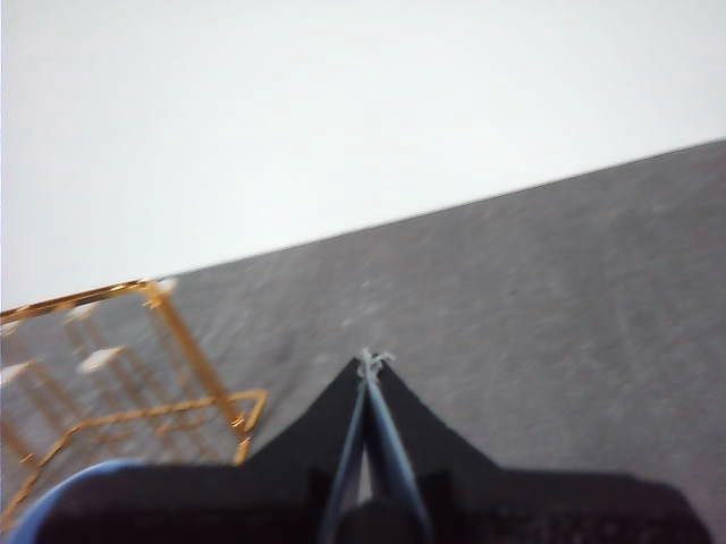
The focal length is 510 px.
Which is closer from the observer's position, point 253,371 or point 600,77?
point 253,371

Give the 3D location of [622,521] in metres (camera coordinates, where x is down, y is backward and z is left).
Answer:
(0.026, -0.054, -0.026)

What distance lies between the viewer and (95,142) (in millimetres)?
789

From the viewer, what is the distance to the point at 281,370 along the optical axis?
53.4 centimetres

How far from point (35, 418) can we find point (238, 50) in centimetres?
53.7

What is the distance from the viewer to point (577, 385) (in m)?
0.40

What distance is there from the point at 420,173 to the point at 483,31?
0.21 m

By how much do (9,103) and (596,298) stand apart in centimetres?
85.2

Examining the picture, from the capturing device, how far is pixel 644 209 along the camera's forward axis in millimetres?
603

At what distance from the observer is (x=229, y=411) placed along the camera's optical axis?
0.44 metres

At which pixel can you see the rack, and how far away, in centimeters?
(183,329), 40.5 centimeters

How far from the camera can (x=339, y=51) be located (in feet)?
2.34

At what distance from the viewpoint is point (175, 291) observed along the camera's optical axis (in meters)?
0.81

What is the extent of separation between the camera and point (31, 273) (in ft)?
2.96

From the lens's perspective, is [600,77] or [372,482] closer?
[372,482]

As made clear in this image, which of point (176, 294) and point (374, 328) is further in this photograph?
point (176, 294)

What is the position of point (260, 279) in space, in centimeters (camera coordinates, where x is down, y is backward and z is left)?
(1.3, -75.4, 16.5)

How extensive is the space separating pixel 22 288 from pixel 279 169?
533 mm
